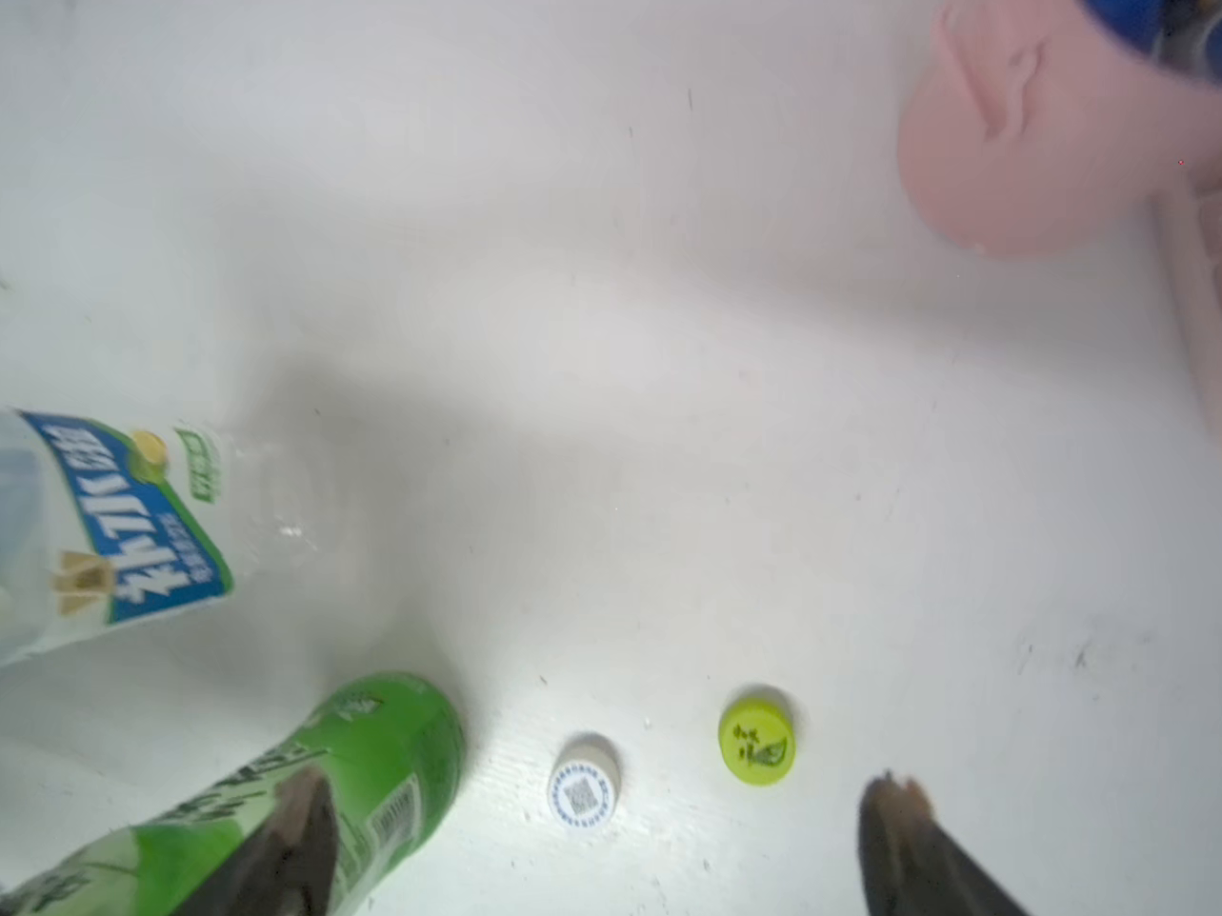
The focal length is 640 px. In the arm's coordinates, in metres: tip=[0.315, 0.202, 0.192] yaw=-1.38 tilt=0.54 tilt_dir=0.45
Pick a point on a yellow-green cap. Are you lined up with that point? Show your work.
Yellow-green cap: pixel (757, 740)
Spot straight below the gripper: (653, 604)
Gap right in the picture ≈ 0.042 m
Gap up in the picture ≈ -0.048 m
Picture right, in the arm's axes = (cos(yaw), sin(yaw)) = (cos(-1.38), sin(-1.38)) = (0.190, -0.982)
Picture up, in the arm's axes = (-sin(yaw), cos(yaw)) = (0.982, 0.190)
Move = gap right × picture right + gap up × picture up = 0.042 × (0.190, -0.982) + (-0.048) × (0.982, 0.190) = (-0.039, -0.050) m
New position = tip + move = (0.315, 0.202) + (-0.039, -0.050) = (0.276, 0.152) m
Distance to move = √((-0.039)² + (-0.050)²) = 0.063 m
Lined up (within 0.02 m)? 0.063 ≥ 0.02, so no
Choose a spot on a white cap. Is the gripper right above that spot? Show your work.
White cap: pixel (585, 792)
Spot straight below the gripper: (653, 604)
Gap right in the picture ≈ -0.028 m
Gap up in the picture ≈ -0.073 m
Picture right, in the arm's axes = (cos(yaw), sin(yaw)) = (cos(-1.38), sin(-1.38)) = (0.190, -0.982)
Picture up, in the arm's axes = (-sin(yaw), cos(yaw)) = (0.982, 0.190)
Move = gap right × picture right + gap up × picture up = -0.028 × (0.190, -0.982) + (-0.073) × (0.982, 0.190) = (-0.077, 0.014) m
New position = tip + move = (0.315, 0.202) + (-0.077, 0.014) = (0.238, 0.216) m
Distance to move = √((-0.077)² + 0.014²) = 0.078 m
Lined up (within 0.02 m)? 0.078 ≥ 0.02, so no
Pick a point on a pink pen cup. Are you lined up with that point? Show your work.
Pink pen cup: pixel (1051, 110)
Spot straight below the gripper: (653, 604)
Gap right in the picture ≈ 0.118 m
Gap up in the picture ≈ 0.149 m
Picture right, in the arm's axes = (cos(yaw), sin(yaw)) = (cos(-1.38), sin(-1.38)) = (0.190, -0.982)
Picture up, in the arm's axes = (-sin(yaw), cos(yaw)) = (0.982, 0.190)
Move = gap right × picture right + gap up × picture up = 0.118 × (0.190, -0.982) + 0.149 × (0.982, 0.190) = (0.169, -0.088) m
New position = tip + move = (0.315, 0.202) + (0.169, -0.088) = (0.484, 0.114) m
Distance to move = √(0.169² + (-0.088)²) = 0.191 m
Lined up (within 0.02 m)? 0.191 ≥ 0.02, so no
